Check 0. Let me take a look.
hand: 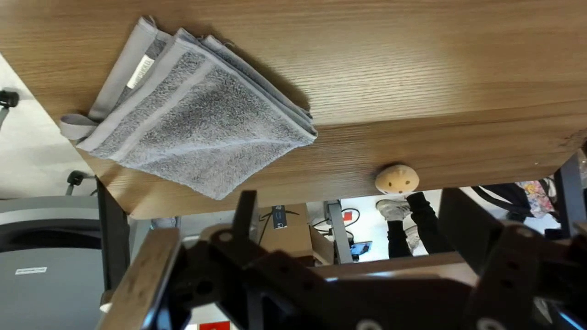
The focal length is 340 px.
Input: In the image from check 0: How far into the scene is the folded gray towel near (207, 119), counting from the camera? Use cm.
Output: 30.5 centimetres
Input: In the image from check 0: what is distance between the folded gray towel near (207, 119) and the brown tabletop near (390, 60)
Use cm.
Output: 17.3 centimetres
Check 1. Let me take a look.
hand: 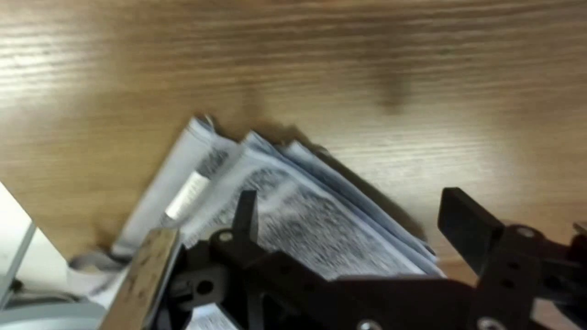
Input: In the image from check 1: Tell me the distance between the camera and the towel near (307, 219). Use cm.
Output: 18.5 centimetres
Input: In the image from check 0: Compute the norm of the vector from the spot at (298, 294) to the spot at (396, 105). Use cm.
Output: 29.8 centimetres
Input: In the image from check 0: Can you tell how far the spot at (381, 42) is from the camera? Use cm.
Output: 28.6 centimetres
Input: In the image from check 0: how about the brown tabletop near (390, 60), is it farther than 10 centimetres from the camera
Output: yep
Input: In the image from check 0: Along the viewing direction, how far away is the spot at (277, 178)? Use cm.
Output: 42.3 centimetres
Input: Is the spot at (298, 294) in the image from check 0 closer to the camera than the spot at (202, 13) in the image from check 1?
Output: yep
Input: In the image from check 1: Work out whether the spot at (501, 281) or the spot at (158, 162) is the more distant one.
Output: the spot at (158, 162)
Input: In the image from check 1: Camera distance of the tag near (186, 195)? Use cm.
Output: 18.5 centimetres
